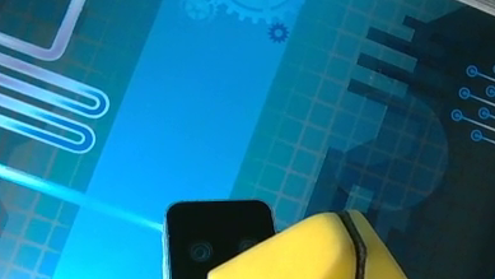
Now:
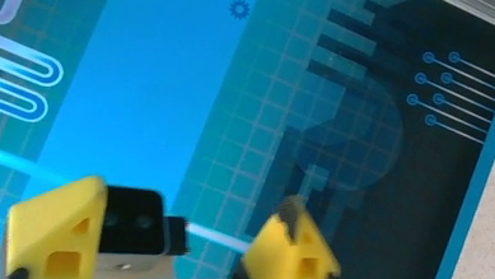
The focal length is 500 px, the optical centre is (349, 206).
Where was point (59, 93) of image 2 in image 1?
[105, 124]
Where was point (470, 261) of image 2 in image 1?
out of view
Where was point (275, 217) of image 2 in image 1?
moved
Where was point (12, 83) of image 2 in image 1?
[62, 116]
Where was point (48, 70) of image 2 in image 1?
[96, 102]
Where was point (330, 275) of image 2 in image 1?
moved
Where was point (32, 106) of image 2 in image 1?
[81, 138]
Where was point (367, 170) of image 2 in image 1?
[412, 189]
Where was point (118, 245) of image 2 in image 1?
moved
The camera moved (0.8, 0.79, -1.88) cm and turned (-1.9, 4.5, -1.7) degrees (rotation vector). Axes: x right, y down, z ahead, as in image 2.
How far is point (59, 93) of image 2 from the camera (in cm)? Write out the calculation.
Match in image 1: (105, 124)
Lens distortion: small
Corrected for the turn = (105, 124) rotated by (1.9, -4.5, 1.7) degrees = (56, 95)
Shift in x = 56 - 59 = -3 px, too small to triangulate
Estimated depth ≈ 69.0 cm
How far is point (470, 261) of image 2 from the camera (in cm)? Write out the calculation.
Match in image 1: out of view, so can't triangulate
Estimated depth ≈ 67.7 cm
